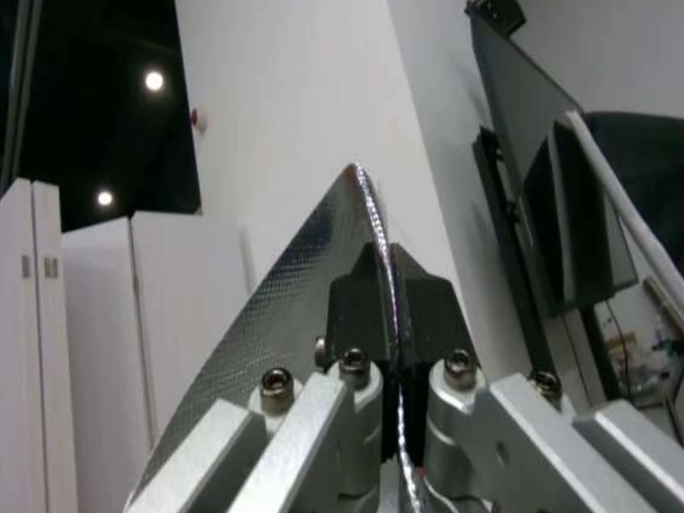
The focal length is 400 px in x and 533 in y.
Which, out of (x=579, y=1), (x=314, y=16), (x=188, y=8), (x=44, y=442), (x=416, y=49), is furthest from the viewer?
(x=579, y=1)

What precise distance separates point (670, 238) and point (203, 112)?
189.1 cm

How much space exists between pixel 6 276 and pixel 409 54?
119.2 centimetres

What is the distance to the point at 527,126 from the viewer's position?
962 mm

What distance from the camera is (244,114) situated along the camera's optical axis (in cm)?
167.6

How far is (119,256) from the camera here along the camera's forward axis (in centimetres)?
134.6

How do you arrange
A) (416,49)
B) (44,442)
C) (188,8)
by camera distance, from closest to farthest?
(44,442), (416,49), (188,8)

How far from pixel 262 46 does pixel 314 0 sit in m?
0.320

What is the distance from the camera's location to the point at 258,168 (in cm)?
159.5

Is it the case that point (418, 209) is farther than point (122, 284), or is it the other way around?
point (122, 284)

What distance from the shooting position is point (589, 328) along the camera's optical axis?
131.8 centimetres

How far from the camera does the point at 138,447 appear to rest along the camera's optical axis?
124.9 cm

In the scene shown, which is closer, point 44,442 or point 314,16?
point 44,442

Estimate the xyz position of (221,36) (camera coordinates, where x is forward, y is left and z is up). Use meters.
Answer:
(1.812, 0.554, 0.757)

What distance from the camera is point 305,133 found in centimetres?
138.7

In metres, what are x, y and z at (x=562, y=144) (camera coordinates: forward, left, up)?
(1.114, -0.636, 0.241)

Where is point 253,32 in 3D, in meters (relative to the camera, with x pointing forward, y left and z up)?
(1.627, 0.367, 0.693)

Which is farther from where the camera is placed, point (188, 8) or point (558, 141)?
point (188, 8)

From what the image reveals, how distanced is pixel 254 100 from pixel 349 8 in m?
0.548

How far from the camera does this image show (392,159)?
3.661 ft

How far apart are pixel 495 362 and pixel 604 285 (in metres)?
0.380

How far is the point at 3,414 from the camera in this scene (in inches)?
40.61

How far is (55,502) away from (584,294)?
1.327 metres
